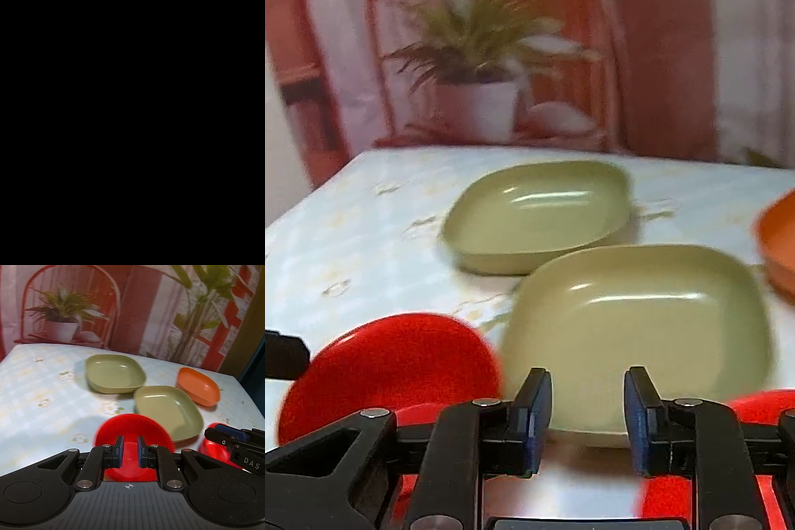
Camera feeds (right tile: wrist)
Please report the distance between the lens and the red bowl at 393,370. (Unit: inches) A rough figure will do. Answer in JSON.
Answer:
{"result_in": 11}
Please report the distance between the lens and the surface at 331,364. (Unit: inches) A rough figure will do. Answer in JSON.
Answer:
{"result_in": 10}
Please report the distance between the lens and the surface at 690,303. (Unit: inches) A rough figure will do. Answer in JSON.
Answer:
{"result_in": 12}
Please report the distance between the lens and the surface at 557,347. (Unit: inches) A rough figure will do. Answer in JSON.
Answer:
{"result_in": 12}
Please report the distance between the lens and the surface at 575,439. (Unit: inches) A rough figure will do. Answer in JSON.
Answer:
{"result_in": 9}
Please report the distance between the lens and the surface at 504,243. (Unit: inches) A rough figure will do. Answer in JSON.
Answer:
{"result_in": 16}
